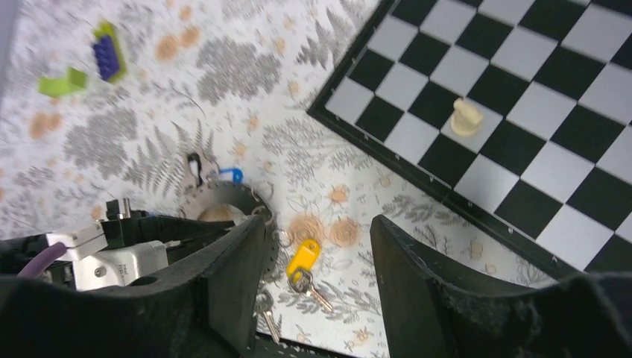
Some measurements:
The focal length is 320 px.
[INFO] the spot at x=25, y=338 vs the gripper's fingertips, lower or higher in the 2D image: lower
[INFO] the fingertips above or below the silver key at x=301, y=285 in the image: above
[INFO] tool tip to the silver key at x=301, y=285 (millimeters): 202
